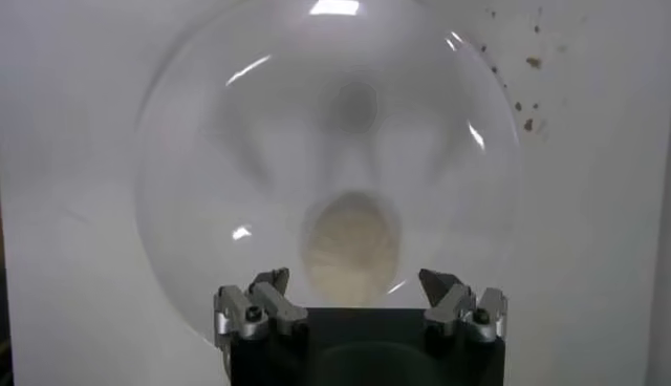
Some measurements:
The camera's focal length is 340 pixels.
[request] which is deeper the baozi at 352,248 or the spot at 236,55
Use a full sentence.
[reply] When the baozi at 352,248 and the spot at 236,55 are compared by camera distance, the farther is the baozi at 352,248.
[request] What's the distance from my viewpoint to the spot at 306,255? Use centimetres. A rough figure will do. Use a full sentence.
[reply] The spot at 306,255 is at a depth of 30 centimetres.
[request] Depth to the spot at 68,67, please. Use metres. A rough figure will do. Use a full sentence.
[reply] The depth of the spot at 68,67 is 0.26 metres.
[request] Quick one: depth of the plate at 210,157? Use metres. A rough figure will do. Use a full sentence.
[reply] The plate at 210,157 has a depth from the camera of 0.27 metres.
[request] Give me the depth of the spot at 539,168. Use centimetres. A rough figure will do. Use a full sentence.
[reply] Relative to the camera, the spot at 539,168 sits at a depth of 32 centimetres.
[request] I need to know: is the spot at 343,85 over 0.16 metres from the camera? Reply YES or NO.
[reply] YES
